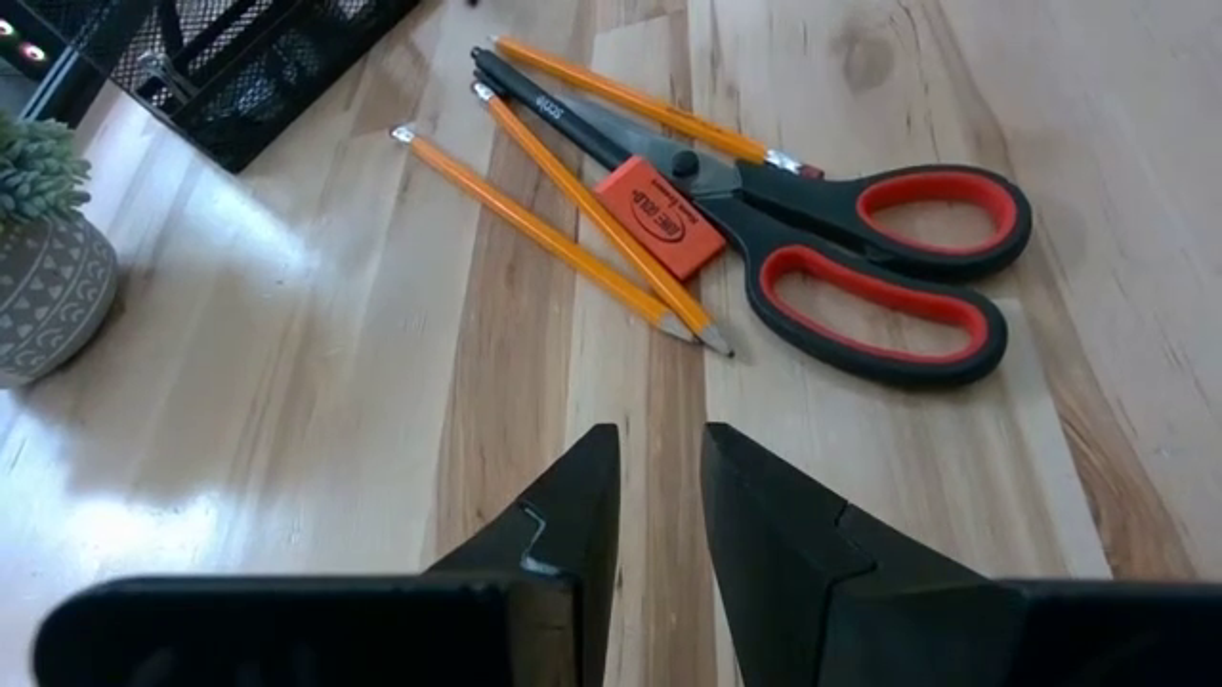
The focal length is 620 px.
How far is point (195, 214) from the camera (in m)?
0.316
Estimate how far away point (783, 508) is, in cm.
7.4
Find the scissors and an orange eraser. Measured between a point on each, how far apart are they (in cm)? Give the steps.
Scissors: pixel (795, 220), depth ≈ 19.7 cm
Orange eraser: pixel (655, 212), depth ≈ 21.0 cm
Offset across the image ≈ 4.4 cm
Depth offset = 21.0 - 19.7 = 1.3 cm
Distance = sqrt(offset across the image^2 + depth offset^2) = sqrt(4.4^2 + 1.3^2) = 4.6 cm
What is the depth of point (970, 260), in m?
0.172
